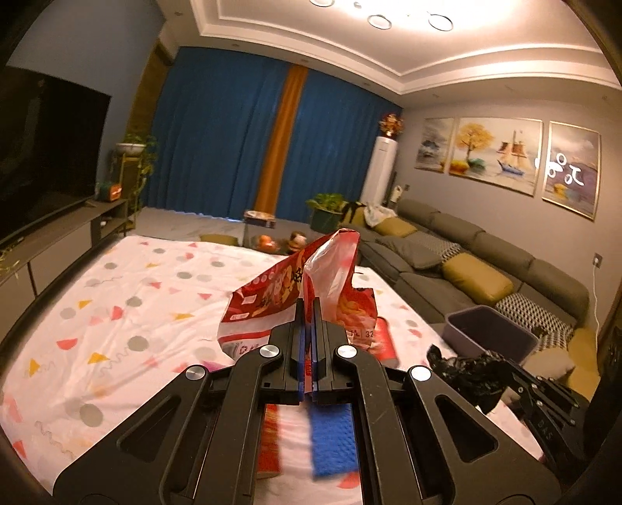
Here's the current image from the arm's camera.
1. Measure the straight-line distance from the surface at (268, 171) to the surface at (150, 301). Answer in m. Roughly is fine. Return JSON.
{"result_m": 2.9}
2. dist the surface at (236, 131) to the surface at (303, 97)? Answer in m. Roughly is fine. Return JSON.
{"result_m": 1.1}
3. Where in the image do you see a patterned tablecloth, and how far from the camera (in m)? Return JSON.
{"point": [128, 303], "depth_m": 0.3}
